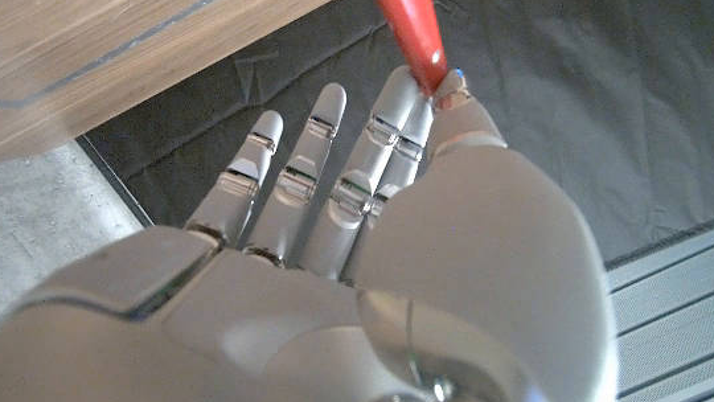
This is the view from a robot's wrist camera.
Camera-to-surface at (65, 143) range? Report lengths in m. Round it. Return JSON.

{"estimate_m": 0.60}

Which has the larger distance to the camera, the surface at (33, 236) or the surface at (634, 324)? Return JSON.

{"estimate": "surface at (634, 324)"}

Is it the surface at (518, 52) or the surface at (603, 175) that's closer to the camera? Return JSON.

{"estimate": "surface at (518, 52)"}

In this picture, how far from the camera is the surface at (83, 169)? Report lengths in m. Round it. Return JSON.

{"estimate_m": 0.64}

